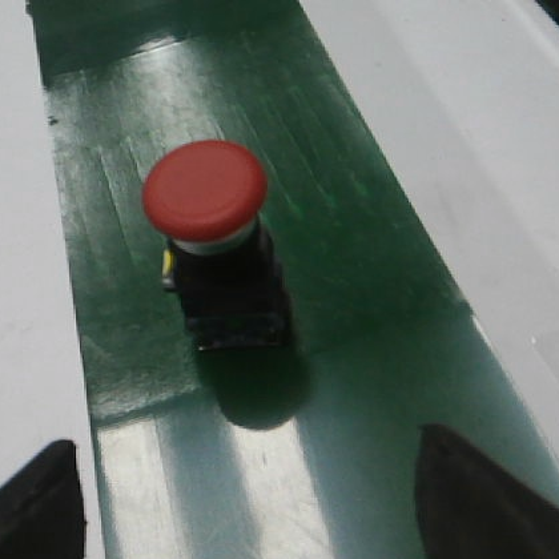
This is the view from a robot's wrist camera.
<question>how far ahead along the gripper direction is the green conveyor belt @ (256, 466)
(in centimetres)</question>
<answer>9.0</answer>
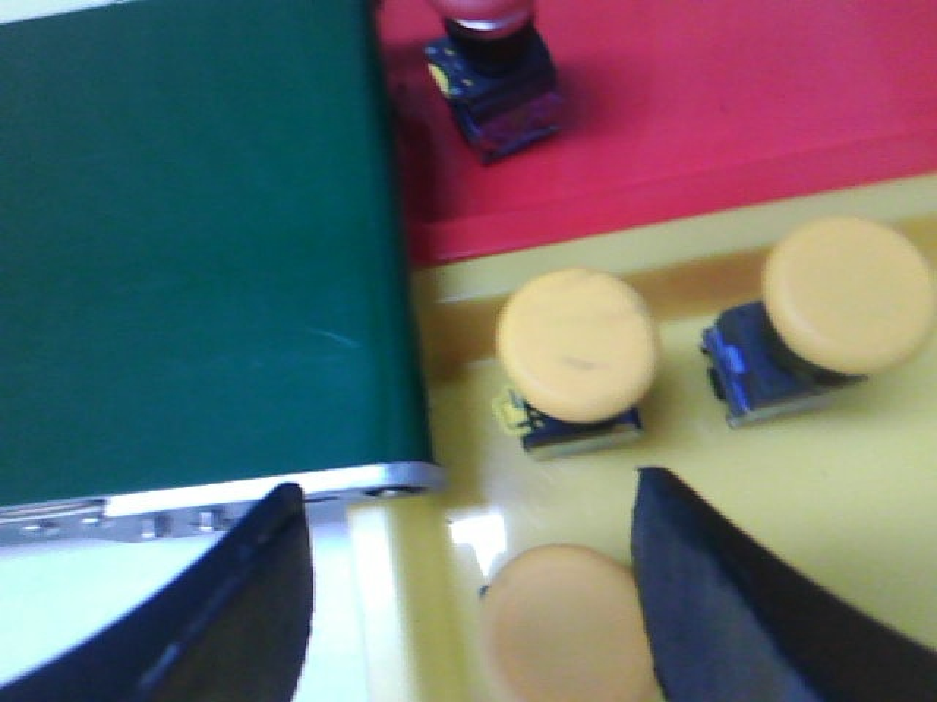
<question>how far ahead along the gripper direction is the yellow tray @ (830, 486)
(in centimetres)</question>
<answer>9.9</answer>
